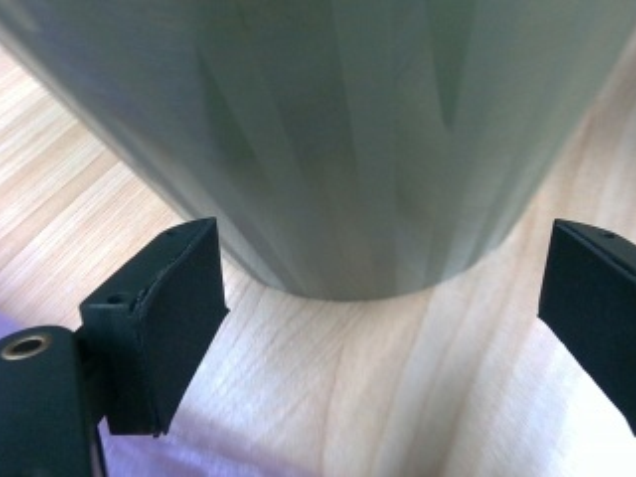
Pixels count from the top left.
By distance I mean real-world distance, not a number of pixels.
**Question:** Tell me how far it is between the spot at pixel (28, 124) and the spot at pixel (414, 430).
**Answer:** 260 millimeters

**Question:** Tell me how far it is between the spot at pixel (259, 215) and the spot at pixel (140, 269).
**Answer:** 41 millimeters

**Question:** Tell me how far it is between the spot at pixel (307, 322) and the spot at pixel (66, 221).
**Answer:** 129 millimeters

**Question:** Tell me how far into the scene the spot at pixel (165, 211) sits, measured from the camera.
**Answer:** 199 millimeters

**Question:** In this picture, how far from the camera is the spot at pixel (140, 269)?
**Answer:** 77 millimeters

